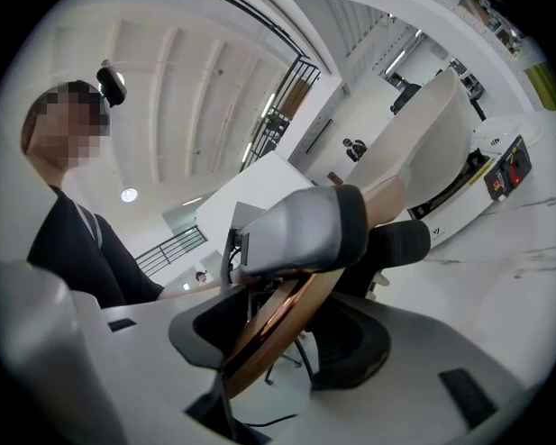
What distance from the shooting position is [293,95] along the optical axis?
248.1 centimetres

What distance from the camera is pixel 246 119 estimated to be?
17.147ft

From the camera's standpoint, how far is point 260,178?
2209 mm

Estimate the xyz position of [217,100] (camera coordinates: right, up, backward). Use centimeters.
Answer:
(-219.4, 441.8, -370.5)

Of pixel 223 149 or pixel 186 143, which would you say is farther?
pixel 223 149

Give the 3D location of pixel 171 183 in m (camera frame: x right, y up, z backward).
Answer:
(-4.794, 1.760, -5.121)

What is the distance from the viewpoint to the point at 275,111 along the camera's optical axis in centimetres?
298.9

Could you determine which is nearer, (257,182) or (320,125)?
(257,182)

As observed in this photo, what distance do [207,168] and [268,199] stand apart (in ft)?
18.473

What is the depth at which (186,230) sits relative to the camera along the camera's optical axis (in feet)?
15.166

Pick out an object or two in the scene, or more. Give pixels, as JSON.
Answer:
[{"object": "handle", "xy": [283, 327]}, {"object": "white stove", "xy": [495, 174]}, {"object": "pan", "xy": [427, 138]}]

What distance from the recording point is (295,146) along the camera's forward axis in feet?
9.845

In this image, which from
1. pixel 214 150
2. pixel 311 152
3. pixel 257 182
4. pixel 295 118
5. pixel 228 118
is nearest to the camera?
pixel 257 182

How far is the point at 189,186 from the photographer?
222.46 inches

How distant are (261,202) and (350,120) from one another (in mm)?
3296

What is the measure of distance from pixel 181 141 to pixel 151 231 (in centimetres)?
351.7

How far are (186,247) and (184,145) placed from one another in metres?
3.959

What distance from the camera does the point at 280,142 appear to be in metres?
3.147
